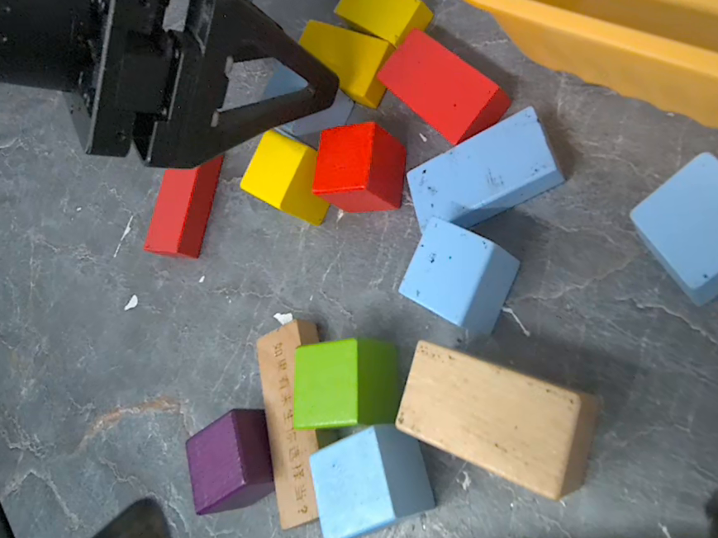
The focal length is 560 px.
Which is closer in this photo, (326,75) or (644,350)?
(644,350)

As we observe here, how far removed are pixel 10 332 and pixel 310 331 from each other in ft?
0.86

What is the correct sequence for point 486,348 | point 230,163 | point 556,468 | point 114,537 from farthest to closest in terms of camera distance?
point 230,163 → point 486,348 → point 556,468 → point 114,537

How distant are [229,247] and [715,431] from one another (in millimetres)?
238

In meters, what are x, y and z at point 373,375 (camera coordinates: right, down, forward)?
(0.007, 0.037, 0.219)

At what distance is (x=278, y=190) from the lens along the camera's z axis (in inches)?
10.10

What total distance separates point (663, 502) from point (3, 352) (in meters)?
0.41

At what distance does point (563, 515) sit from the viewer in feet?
0.62

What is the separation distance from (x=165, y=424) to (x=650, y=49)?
276 mm

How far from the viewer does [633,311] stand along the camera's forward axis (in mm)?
185

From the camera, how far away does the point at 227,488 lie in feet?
0.78

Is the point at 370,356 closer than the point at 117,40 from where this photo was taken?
No

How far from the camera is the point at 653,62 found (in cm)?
13.5

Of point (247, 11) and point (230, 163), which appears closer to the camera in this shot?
point (247, 11)

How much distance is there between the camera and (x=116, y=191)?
15.10 inches

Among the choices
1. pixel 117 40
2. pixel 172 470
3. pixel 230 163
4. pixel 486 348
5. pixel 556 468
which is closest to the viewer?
pixel 556 468

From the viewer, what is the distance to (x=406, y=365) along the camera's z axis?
0.23 meters

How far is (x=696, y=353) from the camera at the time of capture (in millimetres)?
172

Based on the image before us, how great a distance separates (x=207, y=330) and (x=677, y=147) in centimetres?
23.7

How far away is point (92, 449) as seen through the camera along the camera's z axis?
0.34m

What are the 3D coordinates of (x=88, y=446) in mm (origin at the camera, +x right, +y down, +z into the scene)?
(-144, 89, 340)

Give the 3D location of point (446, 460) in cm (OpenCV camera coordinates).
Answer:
(3.5, 6.7, 21.6)

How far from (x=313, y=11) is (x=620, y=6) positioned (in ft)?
0.58
